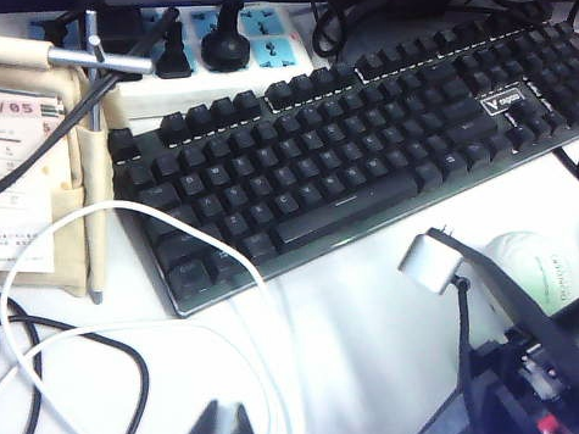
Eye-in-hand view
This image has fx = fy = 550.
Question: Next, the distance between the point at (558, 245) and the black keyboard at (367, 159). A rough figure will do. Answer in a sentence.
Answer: The direct distance between the point at (558, 245) and the black keyboard at (367, 159) works out to 14 centimetres.

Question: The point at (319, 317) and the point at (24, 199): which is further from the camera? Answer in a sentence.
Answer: Of the point at (319, 317) and the point at (24, 199), the more distant from the viewpoint is the point at (319, 317).

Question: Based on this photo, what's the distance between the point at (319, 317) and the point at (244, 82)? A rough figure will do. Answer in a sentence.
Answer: Measured point to point, the point at (319, 317) and the point at (244, 82) are 19 centimetres apart.

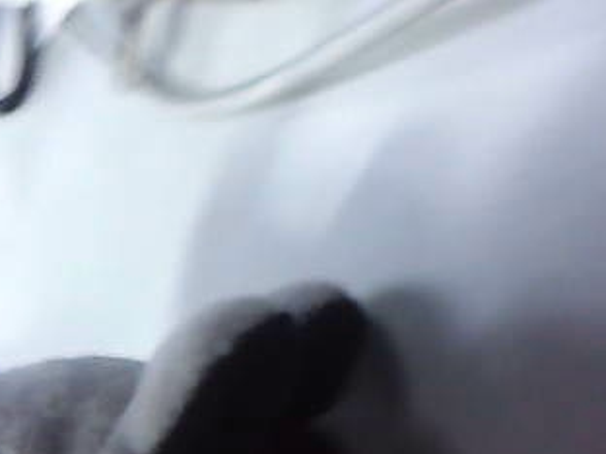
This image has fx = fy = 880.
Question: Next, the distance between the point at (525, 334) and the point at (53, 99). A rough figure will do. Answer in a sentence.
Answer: The direct distance between the point at (525, 334) and the point at (53, 99) works out to 14 centimetres.

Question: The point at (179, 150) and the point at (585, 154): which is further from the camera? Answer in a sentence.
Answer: Of the point at (179, 150) and the point at (585, 154), the more distant from the viewpoint is the point at (179, 150).

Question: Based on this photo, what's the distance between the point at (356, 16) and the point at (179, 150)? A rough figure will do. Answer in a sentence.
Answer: Measured point to point, the point at (356, 16) and the point at (179, 150) are 5 centimetres apart.

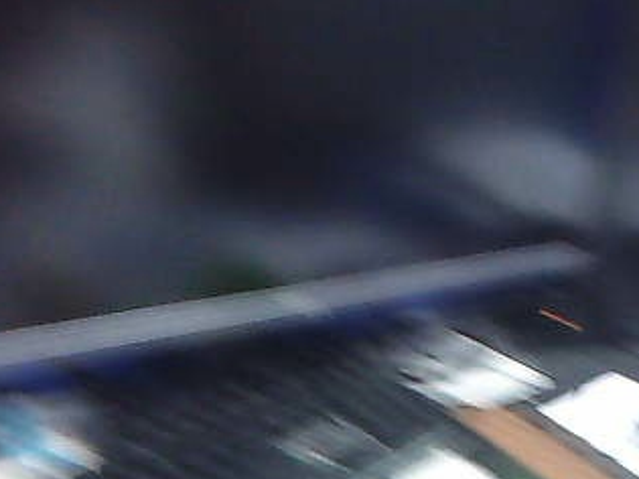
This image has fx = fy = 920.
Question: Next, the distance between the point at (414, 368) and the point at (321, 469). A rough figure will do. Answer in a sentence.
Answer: The direct distance between the point at (414, 368) and the point at (321, 469) works out to 25 centimetres.

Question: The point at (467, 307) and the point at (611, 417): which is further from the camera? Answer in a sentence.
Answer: Of the point at (467, 307) and the point at (611, 417), the more distant from the viewpoint is the point at (467, 307).

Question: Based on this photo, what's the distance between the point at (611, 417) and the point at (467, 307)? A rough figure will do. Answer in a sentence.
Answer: Measured point to point, the point at (611, 417) and the point at (467, 307) are 24 centimetres apart.

